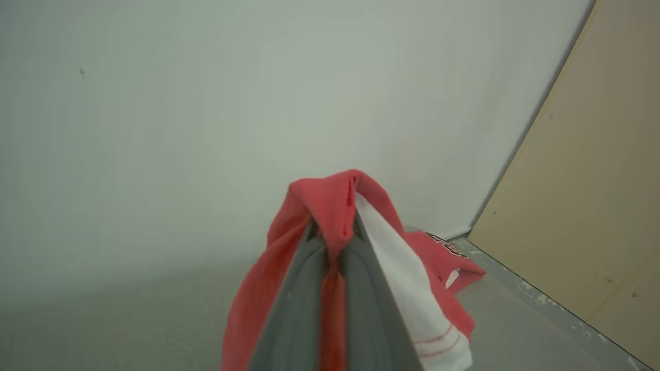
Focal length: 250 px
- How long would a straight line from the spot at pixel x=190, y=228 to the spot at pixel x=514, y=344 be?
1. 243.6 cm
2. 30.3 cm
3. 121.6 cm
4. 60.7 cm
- 4
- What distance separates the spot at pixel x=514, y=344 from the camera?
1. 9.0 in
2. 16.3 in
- 2
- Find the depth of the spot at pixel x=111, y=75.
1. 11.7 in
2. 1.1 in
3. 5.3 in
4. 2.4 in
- 1
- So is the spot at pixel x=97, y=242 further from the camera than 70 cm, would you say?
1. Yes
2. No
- 2
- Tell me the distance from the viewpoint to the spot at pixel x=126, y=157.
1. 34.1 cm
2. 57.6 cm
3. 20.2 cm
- 1
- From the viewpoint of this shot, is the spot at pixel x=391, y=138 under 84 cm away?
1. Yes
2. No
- 1
